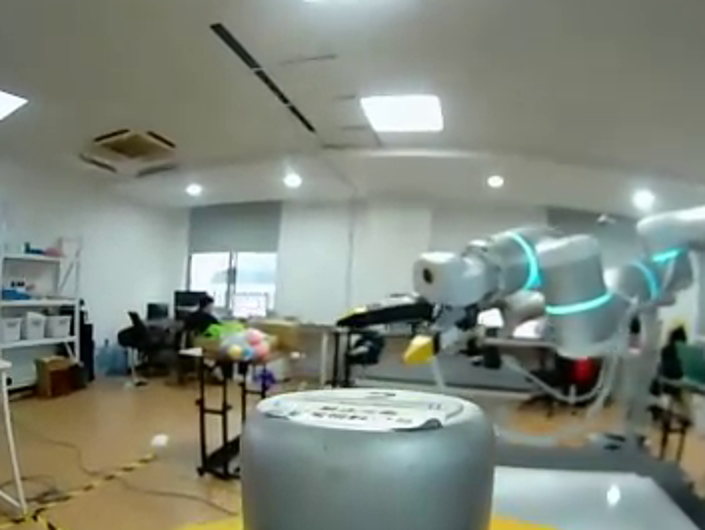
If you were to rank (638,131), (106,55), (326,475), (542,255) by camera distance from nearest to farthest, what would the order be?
(326,475) → (542,255) → (106,55) → (638,131)

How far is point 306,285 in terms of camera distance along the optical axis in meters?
5.109

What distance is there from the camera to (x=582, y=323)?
533 millimetres

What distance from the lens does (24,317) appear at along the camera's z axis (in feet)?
11.223

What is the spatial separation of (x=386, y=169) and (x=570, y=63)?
2411 millimetres

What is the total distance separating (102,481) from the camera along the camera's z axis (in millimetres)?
1857

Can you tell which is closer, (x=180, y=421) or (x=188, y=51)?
(x=188, y=51)

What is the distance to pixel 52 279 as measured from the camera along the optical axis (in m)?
4.023

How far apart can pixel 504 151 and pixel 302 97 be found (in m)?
1.953

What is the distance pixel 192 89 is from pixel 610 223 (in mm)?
4585

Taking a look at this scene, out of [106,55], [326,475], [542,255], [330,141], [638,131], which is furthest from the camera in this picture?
[330,141]

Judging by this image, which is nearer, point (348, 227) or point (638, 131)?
point (638, 131)

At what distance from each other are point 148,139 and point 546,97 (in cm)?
346.2

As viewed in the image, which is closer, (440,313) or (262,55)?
(440,313)

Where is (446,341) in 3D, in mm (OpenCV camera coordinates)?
(118, 94, 517)

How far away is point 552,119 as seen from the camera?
3034mm

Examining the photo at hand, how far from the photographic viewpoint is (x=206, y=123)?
11.407 ft

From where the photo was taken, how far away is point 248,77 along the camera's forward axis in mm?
2773

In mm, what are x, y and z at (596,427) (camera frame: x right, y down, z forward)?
(2203, 1383, 3149)

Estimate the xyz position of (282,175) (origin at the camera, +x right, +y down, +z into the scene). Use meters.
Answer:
(-0.781, -1.024, 4.658)

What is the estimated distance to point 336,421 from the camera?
70mm

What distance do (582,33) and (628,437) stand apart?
2.312 meters

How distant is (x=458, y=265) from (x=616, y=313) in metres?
0.248
